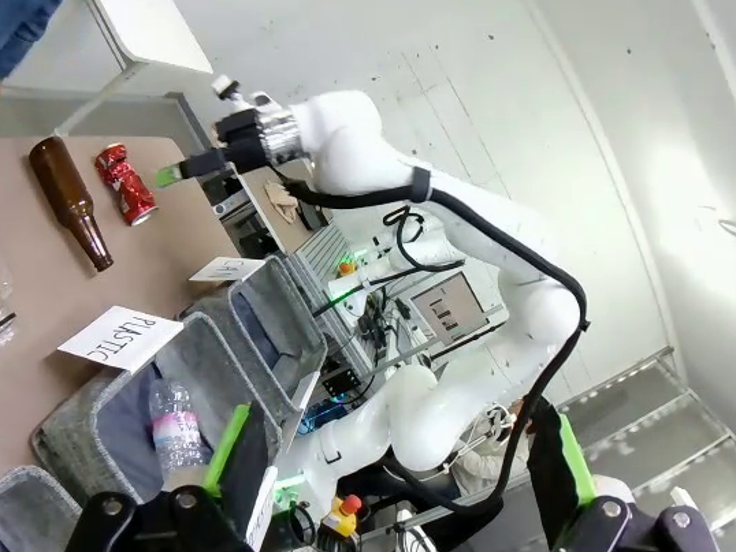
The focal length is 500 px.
distance from camera to the red can at x=126, y=187? Reply in plain English.

0.72 meters.

For this image, is the surface at x=516, y=62 less than 2 meters away from the camera? Write 1 for yes and 0 for no.

0

does the surface at x=214, y=55 exceed 1.5 meters in distance from the camera
Write 1 for yes and 0 for no.

1

